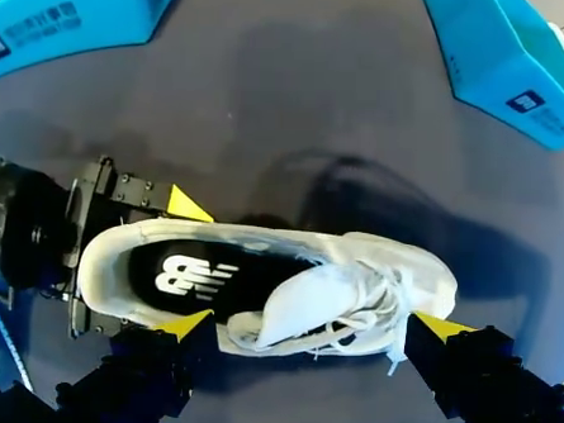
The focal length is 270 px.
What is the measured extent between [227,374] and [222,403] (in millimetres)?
36

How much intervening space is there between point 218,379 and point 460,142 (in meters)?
0.398

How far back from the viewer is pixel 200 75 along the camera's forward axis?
0.243 meters

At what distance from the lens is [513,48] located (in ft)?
0.574

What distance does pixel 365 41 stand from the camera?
0.285 metres

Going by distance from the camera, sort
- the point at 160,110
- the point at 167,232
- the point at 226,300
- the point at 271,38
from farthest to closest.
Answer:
the point at 271,38 > the point at 160,110 > the point at 226,300 > the point at 167,232

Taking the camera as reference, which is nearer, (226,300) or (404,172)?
(226,300)

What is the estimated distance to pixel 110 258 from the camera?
11.5 centimetres

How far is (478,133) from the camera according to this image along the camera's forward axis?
30.1 cm

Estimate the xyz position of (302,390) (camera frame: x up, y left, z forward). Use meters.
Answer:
(-0.175, -0.015, 0.218)

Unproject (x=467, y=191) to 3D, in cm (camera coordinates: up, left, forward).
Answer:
(2.7, -23.4, 28.1)

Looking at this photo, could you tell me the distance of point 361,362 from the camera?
231 mm

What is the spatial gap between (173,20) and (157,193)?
23.3cm

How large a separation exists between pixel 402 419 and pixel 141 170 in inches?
15.77

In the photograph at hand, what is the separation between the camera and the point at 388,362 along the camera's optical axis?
0.235 meters

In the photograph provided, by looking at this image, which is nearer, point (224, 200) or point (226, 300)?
point (226, 300)

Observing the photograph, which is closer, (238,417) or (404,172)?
(238,417)

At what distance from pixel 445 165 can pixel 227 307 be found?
28.7 cm

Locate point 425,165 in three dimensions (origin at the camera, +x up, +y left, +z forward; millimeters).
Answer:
(55, -164, 273)

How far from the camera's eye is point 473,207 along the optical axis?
0.918ft

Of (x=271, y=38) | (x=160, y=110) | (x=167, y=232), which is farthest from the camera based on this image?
(x=271, y=38)

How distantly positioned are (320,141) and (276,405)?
267 mm

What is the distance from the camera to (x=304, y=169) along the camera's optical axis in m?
0.248
